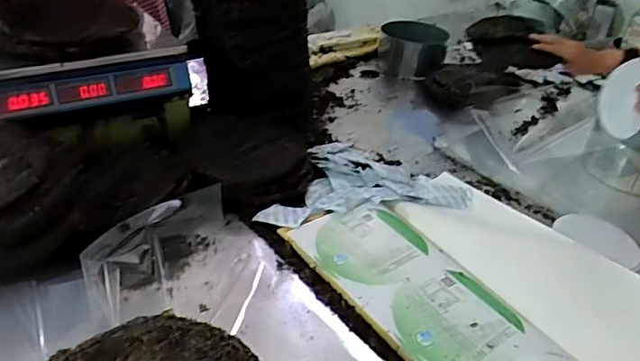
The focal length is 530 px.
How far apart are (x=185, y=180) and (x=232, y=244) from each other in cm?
12.1

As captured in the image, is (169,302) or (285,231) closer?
(169,302)

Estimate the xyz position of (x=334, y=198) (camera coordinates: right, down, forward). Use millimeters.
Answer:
(24, 28, 854)

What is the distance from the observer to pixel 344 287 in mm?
701

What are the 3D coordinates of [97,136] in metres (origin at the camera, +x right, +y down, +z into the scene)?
(-0.375, -0.074, 0.897)

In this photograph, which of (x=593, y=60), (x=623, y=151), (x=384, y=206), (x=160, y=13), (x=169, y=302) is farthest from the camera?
(x=160, y=13)

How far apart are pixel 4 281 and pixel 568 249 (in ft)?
2.377

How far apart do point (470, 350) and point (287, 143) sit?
17.77 inches

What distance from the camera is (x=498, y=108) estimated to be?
1.369 meters

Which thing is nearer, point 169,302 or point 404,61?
point 169,302

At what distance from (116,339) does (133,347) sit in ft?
0.049

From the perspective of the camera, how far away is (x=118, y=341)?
42.5 cm

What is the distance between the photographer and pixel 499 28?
1.270 meters

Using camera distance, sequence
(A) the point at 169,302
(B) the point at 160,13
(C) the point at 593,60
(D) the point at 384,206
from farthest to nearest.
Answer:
(B) the point at 160,13
(C) the point at 593,60
(D) the point at 384,206
(A) the point at 169,302

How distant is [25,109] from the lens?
775 millimetres

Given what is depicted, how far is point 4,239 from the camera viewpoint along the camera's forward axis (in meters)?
0.605

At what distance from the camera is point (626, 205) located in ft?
3.401

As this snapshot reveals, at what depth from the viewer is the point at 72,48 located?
0.819 meters

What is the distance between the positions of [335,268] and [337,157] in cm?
28.9

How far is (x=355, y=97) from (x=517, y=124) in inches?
14.92

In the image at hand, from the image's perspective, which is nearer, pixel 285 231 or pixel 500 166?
pixel 285 231

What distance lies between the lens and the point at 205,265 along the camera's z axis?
732mm

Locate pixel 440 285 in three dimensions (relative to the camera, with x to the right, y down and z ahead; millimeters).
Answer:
(159, 138, 700)
